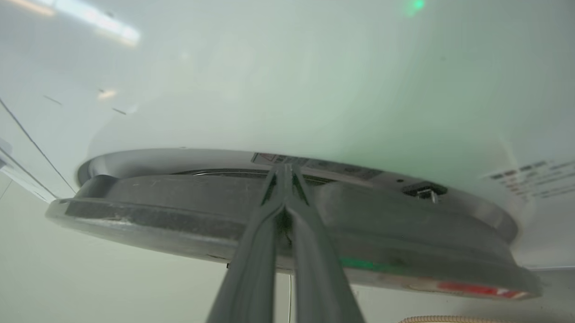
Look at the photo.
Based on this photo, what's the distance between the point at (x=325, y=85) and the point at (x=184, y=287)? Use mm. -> Approx. 491 mm
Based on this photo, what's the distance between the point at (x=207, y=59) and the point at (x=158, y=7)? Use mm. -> Approx. 19 mm
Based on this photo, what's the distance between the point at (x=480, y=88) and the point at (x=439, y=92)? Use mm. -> Approx. 12 mm
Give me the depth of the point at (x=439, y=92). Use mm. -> Approx. 76 mm
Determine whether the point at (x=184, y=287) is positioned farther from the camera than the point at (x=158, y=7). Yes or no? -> Yes
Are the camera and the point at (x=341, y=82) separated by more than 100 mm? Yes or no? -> No
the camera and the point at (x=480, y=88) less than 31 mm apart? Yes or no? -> No
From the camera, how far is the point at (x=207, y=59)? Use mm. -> Approx. 75 mm
